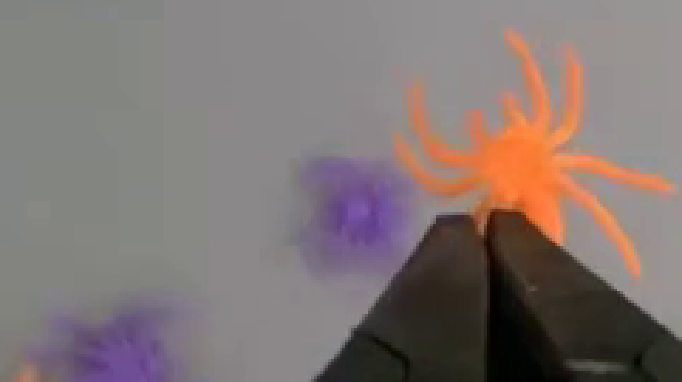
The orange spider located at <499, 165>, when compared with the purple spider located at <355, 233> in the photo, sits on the right.
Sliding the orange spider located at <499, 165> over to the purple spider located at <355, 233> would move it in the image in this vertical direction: down.
